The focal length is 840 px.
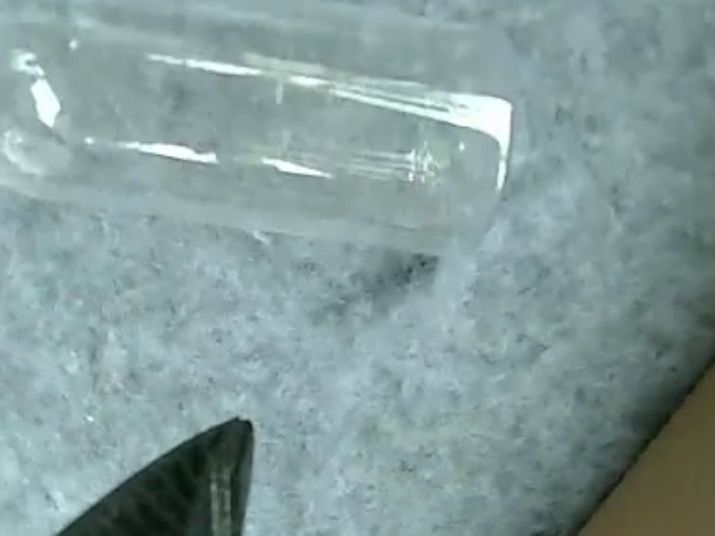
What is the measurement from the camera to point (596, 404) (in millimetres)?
203

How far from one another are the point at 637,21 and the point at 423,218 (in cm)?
5.9

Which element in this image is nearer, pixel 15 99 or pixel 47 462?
pixel 15 99

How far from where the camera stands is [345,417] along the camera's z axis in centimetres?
19.8

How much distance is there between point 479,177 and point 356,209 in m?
0.027

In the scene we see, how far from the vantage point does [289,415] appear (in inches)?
7.73

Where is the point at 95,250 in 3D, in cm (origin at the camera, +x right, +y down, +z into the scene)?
(-5.7, -0.4, 18.0)

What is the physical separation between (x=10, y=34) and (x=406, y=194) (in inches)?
3.39

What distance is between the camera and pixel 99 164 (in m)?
0.174

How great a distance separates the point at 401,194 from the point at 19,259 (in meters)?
0.083

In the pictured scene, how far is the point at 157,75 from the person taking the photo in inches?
6.68

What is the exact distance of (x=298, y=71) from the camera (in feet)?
0.565

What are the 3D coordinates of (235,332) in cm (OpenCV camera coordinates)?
(-2.8, 1.5, 18.9)

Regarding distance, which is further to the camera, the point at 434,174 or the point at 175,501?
the point at 434,174

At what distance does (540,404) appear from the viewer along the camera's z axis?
0.202 meters

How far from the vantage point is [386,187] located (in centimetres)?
18.2

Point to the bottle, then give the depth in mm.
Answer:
(231,121), 174 mm

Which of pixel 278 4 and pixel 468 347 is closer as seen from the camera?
pixel 278 4
